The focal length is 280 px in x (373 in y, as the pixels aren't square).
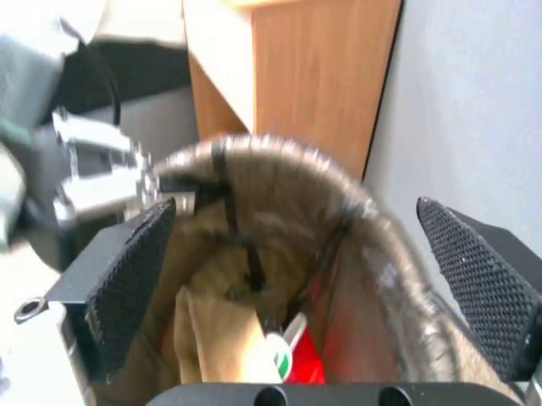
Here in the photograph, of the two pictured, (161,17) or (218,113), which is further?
(218,113)

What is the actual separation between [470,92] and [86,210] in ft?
1.713

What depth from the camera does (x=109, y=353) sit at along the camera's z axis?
0.075 metres

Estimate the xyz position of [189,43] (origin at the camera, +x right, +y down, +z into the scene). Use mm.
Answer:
(-196, -278, 647)

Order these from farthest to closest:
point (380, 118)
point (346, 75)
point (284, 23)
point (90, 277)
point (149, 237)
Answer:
1. point (380, 118)
2. point (346, 75)
3. point (284, 23)
4. point (149, 237)
5. point (90, 277)

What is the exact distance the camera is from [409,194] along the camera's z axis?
0.595m

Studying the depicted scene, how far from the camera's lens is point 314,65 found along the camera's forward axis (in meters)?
0.447

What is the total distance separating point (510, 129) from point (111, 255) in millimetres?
520

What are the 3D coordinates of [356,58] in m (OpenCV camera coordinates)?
(0.151, -0.193, 0.497)

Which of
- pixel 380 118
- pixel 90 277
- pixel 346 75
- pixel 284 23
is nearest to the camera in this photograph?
pixel 90 277

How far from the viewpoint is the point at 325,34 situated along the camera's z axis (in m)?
0.433

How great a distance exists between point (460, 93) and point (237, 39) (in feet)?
1.201

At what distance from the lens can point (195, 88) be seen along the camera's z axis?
2.362 feet

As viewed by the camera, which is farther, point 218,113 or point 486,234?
point 218,113

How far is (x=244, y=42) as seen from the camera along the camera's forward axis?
0.395 metres

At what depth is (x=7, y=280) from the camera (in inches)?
24.09

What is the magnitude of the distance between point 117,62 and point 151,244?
665 millimetres

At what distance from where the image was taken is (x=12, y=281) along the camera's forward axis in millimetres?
613

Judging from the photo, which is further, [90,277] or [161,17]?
[161,17]

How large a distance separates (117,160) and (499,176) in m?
0.527

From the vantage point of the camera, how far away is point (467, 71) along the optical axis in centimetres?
43.0

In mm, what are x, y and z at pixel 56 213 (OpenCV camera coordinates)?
(-128, 6, 161)

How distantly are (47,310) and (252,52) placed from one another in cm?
36.5
